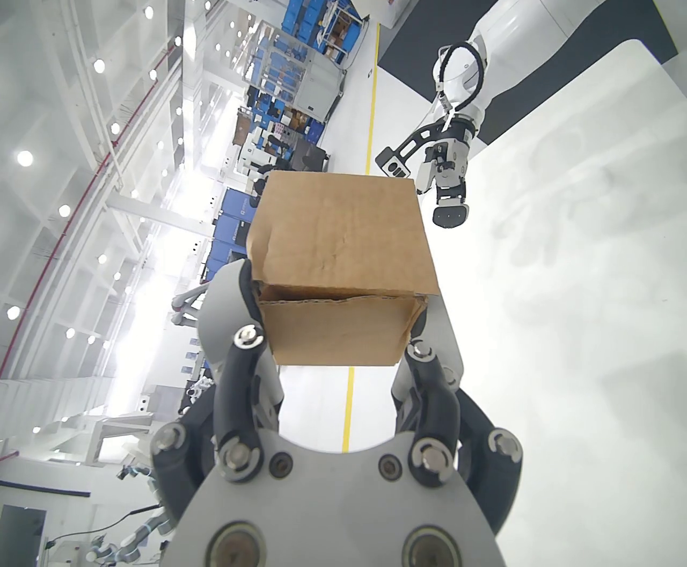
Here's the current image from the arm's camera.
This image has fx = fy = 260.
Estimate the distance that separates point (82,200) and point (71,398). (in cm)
Looks like 538.2cm.
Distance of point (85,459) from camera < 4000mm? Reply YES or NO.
NO
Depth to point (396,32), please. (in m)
Estimated at 0.900m.
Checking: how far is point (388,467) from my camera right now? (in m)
Somewhere near 0.061m.
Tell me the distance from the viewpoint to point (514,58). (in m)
Depth: 0.330m.
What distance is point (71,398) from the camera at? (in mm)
Estimated at 6566mm.
